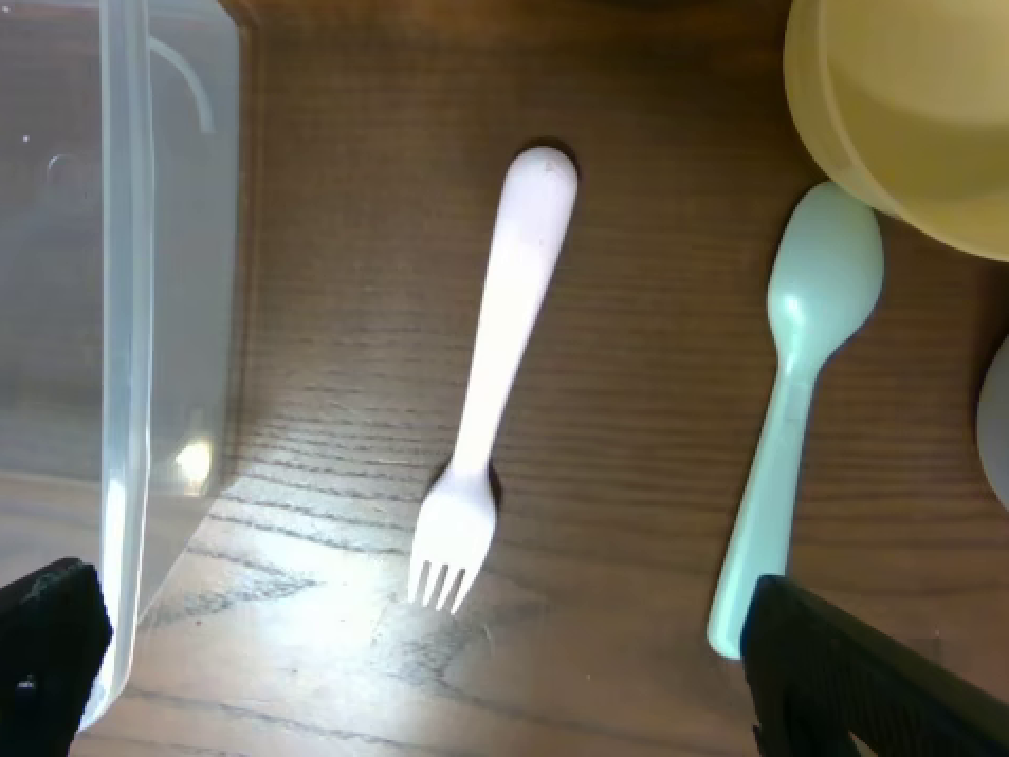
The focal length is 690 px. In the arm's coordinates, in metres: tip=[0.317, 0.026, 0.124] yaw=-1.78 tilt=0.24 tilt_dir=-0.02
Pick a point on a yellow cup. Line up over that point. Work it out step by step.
Yellow cup: pixel (940, 81)
Where the gripper would land: (435, 403)
Offset right in the image ≈ 0.144 m
Offset up in the image ≈ 0.100 m
Image right, in the arm's axes = (cos(yaw), sin(yaw)) = (cos(-1.78), sin(-1.78)) = (-0.208, -0.978)
Image up, in the arm's axes = (-sin(yaw), cos(yaw)) = (0.978, -0.208)
Move = offset right × image right + offset up × image up = 0.144 × (-0.208, -0.978) + 0.100 × (0.978, -0.208) = (0.068, -0.162) m
Goal = tip + move = (0.317, 0.026) + (0.068, -0.162) = (0.385, -0.136) m
Length of the move = √(0.068² + (-0.162)²) = 0.176 m
Already lined up (within 0.02 m)? 0.176 ≥ 0.02, so no
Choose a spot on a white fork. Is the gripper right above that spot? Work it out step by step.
White fork: pixel (455, 523)
Where the gripper would land: (435, 403)
Offset right in the image ≈ 0.007 m
Offset up in the image ≈ -0.038 m
Image right, in the arm's axes = (cos(yaw), sin(yaw)) = (cos(-1.78), sin(-1.78)) = (-0.208, -0.978)
Image up, in the arm's axes = (-sin(yaw), cos(yaw)) = (0.978, -0.208)
Move = offset right × image right + offset up × image up = 0.007 × (-0.208, -0.978) + (-0.038) × (0.978, -0.208) = (-0.039, 0.001) m
Goal = tip + move = (0.317, 0.026) + (-0.039, 0.001) = (0.278, 0.027) m
Length of the move = √((-0.039)² + 0.001²) = 0.039 m
Lined up (within 0.02 m)? 0.039 ≥ 0.02, so no
